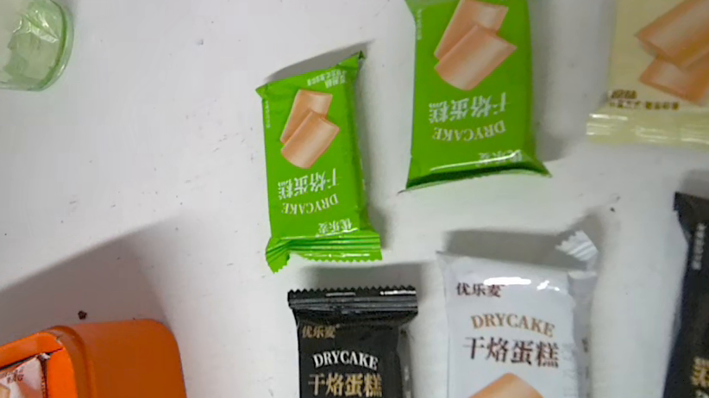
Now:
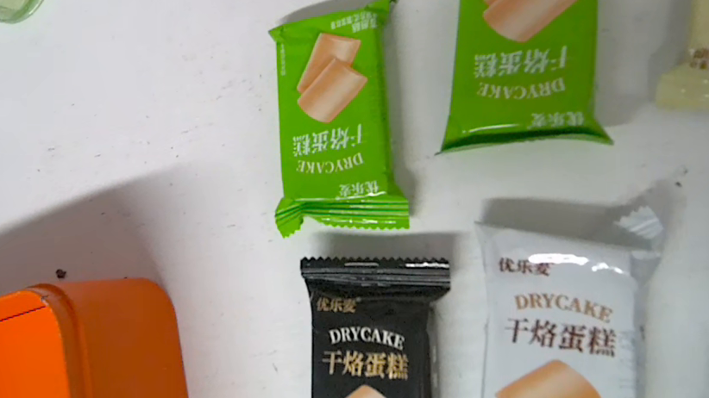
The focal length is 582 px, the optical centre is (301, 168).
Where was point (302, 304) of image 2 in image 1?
[290, 333]
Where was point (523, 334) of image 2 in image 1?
[480, 351]
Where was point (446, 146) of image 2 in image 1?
[409, 185]
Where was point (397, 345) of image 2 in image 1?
[371, 366]
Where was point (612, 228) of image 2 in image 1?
[554, 252]
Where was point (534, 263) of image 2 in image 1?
[487, 286]
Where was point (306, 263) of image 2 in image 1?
[293, 295]
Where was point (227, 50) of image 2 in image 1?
[221, 107]
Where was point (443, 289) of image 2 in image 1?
[412, 313]
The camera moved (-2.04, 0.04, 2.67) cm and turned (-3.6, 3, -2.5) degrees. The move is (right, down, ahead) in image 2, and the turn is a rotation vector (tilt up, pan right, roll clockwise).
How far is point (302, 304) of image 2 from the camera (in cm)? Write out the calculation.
Same point in image 1: (290, 333)
Lens distortion: small, but non-square pixels can throw off triangulation
Depth ≈ 23.0 cm
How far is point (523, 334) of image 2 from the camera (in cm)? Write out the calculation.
Same point in image 1: (480, 351)
Lens distortion: small, but non-square pixels can throw off triangulation
Depth ≈ 18.0 cm
